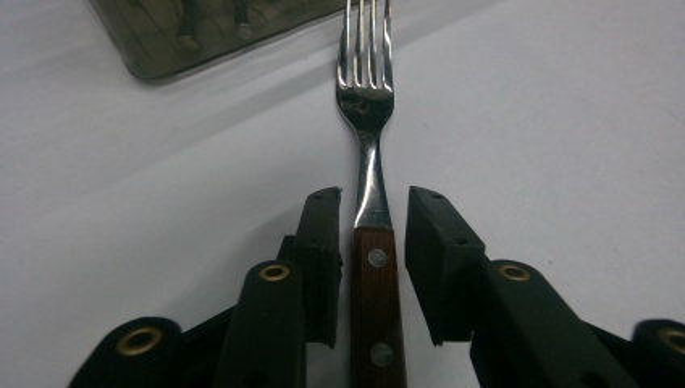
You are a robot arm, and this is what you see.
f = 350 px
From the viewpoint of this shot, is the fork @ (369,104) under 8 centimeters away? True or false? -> false
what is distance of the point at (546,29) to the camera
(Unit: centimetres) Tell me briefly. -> Depth: 18.0 centimeters.
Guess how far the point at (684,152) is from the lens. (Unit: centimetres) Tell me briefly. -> About 15.0 centimeters from the camera.
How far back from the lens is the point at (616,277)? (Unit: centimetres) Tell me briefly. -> Maybe 12.1 centimeters.
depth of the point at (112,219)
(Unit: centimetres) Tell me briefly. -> It's about 11.4 centimeters away.
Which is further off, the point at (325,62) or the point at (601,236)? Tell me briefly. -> The point at (325,62) is further.
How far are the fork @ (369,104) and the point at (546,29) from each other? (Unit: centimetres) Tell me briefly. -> I'd say 11.2 centimeters.
